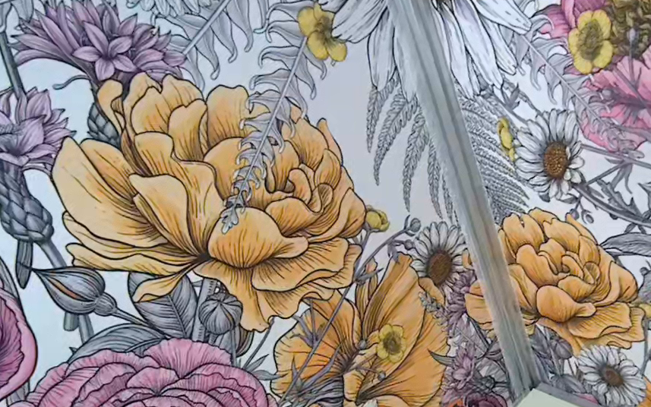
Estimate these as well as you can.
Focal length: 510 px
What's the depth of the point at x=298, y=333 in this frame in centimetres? 69.9 cm.
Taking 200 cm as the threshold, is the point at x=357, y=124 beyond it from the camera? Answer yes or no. No.
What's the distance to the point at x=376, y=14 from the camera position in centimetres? 74.1 cm.
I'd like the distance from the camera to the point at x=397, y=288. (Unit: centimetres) 76.8 cm.
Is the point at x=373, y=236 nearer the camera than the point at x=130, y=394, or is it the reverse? The point at x=130, y=394.
